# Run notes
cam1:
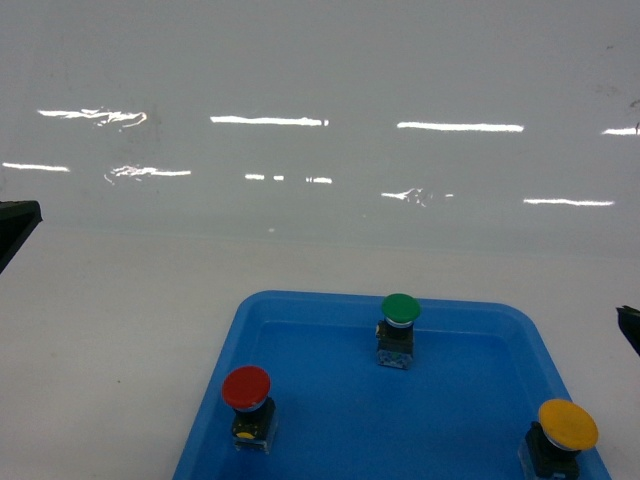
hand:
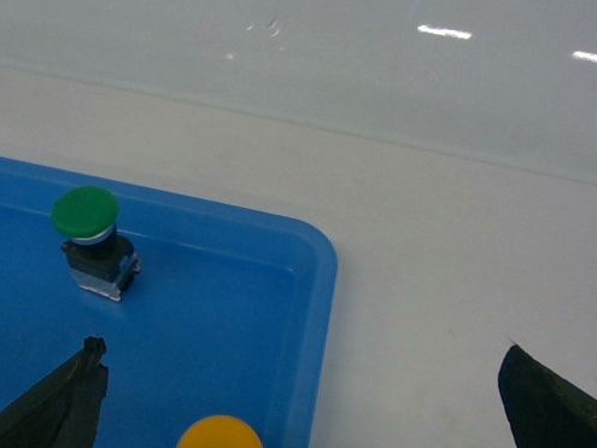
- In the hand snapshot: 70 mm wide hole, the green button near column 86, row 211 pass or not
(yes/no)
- Yes
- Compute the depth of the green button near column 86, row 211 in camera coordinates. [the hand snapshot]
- 276 mm
